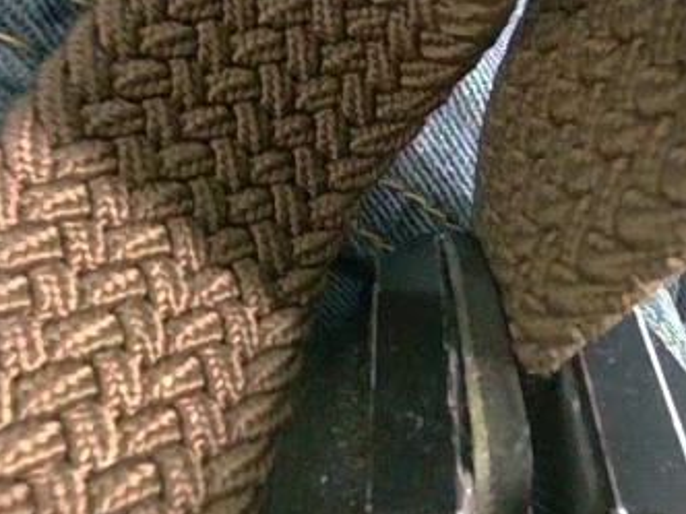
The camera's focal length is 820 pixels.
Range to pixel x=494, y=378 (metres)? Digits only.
0.065
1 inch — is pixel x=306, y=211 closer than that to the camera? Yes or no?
no
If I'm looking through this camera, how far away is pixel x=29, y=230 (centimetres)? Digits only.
6.7
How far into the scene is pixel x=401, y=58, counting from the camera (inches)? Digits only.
2.7
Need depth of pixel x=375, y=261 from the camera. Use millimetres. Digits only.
78
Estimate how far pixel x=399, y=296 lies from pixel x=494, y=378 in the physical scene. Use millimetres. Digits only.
12
